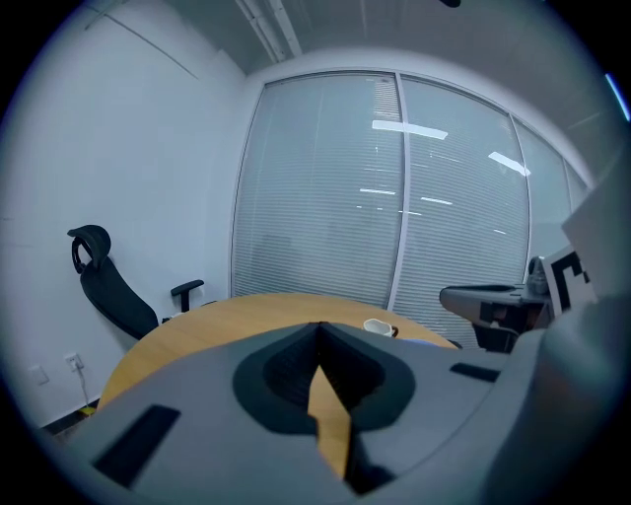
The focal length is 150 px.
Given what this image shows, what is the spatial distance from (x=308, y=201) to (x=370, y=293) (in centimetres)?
63.6

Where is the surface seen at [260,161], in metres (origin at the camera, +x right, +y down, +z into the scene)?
(-0.369, -0.622, 0.882)

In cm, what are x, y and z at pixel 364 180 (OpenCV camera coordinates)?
(27.1, -39.9, 75.5)

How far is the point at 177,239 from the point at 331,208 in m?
1.005

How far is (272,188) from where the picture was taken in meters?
0.879

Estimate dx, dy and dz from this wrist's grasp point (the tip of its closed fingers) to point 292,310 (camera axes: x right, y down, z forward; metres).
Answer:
(-0.104, 0.187, 0.484)

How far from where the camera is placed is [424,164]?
655mm

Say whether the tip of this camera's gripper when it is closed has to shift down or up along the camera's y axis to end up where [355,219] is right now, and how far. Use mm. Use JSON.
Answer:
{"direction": "up", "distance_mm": 236}

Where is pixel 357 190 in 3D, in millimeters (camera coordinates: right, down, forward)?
(232, -343, 769)

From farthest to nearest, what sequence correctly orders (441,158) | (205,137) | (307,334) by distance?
(205,137) > (441,158) > (307,334)

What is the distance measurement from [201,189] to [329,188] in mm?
906

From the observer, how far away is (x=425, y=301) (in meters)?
0.715

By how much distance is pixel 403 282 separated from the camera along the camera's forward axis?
29.13 inches

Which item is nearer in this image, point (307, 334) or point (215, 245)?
point (307, 334)

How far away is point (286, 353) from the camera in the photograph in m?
0.069

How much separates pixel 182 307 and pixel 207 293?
239mm

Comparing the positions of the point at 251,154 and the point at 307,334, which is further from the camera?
the point at 251,154

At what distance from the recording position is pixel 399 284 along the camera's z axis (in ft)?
2.448

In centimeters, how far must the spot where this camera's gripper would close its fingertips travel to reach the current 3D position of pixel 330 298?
68.7

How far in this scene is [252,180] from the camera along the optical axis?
90.5 cm

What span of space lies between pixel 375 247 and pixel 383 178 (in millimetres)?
389

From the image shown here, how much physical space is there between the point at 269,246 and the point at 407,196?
33.74 inches

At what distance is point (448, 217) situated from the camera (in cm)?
65.1

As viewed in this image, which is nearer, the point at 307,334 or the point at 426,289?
the point at 307,334

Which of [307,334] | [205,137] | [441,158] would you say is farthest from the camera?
[205,137]

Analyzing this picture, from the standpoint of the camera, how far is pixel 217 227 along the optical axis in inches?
37.57

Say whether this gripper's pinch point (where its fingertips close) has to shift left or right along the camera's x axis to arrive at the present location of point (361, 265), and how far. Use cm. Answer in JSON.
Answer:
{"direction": "right", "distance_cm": 24.7}
